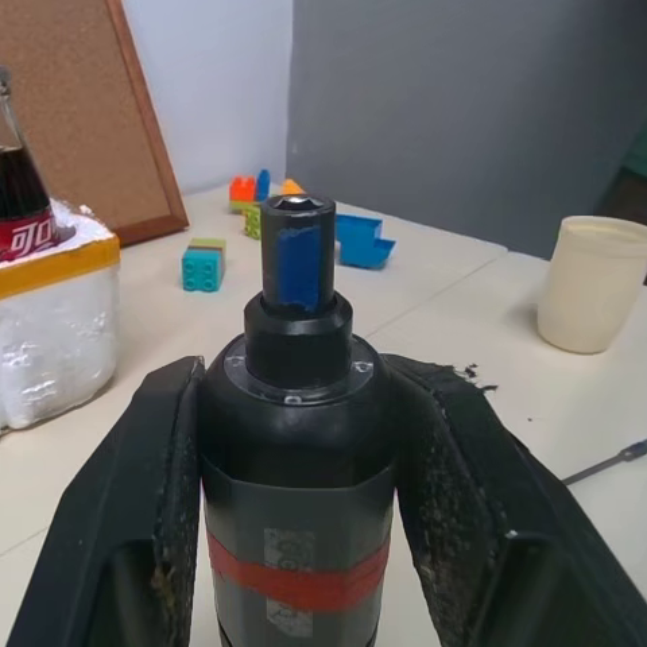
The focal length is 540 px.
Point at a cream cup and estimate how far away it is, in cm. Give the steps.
Pixel: (597, 282)
Endpoints: (574, 352), (616, 218)
Size in the image = √((616 − 574)² + (352 − 218)²) = 140 px
Physical size ≈ 9.9 cm
Distance = focal length × physical size / size in the image = 540 × 9.9 / 140 = 38.2 cm
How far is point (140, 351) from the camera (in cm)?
37.9
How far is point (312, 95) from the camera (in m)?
0.832
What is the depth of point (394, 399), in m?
0.083
